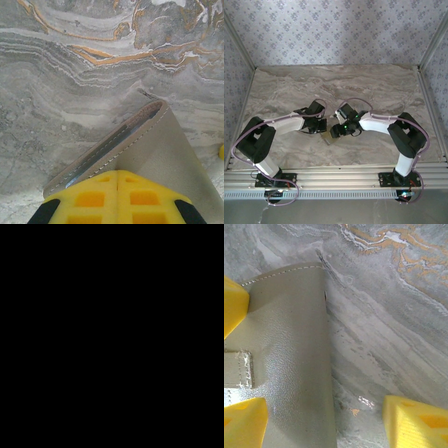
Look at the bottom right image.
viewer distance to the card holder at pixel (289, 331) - 94 millimeters
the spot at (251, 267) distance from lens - 115 millimeters
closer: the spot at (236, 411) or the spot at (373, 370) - The spot at (236, 411)
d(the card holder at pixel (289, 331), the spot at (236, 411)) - 44 millimeters
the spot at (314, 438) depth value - 97 millimeters
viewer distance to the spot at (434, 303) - 83 millimeters
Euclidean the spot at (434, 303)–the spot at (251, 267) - 108 millimeters
